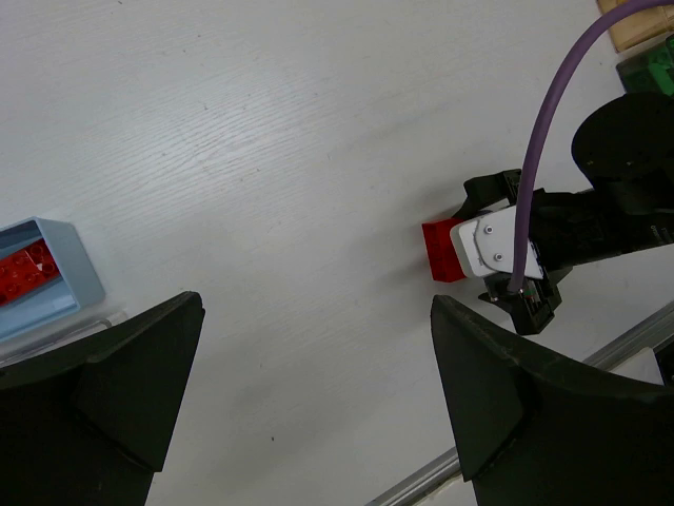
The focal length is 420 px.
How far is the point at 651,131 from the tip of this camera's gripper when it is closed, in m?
0.23

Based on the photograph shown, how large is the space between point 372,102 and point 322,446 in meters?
0.36

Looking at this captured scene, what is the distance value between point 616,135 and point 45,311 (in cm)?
44.9

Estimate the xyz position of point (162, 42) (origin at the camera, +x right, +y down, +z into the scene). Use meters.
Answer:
(-0.153, -0.196, 0.376)

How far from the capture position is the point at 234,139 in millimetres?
395

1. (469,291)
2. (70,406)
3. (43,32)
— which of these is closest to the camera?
(70,406)

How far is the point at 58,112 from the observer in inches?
14.03

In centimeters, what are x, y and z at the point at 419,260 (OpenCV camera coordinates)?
(9.8, 0.4, 45.0)

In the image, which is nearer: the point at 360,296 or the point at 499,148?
the point at 360,296

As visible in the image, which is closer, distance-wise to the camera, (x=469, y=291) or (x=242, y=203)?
(x=242, y=203)

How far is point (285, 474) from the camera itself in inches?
16.55

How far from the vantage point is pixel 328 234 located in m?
0.42

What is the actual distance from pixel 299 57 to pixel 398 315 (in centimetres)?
28.4

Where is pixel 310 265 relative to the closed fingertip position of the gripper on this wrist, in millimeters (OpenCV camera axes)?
(-14, -9, 269)

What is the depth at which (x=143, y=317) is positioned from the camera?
0.381ft

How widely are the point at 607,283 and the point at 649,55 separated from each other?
0.27 meters

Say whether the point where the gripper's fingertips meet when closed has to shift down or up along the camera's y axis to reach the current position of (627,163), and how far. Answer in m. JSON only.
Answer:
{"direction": "up", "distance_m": 0.071}

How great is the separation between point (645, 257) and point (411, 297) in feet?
1.10

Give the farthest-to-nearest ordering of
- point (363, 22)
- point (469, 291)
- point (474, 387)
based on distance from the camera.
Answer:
point (469, 291), point (363, 22), point (474, 387)

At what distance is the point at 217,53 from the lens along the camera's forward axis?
388 mm

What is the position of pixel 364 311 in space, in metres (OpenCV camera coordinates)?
(0.038, 0.057, 0.436)

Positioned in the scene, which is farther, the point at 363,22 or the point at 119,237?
the point at 363,22

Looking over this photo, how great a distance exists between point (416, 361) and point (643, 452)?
41.5 cm

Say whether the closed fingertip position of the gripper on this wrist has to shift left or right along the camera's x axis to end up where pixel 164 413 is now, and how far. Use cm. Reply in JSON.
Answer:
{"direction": "left", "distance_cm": 4.3}

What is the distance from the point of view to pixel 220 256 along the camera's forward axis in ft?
1.30

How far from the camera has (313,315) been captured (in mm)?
421

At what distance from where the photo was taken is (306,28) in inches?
16.12
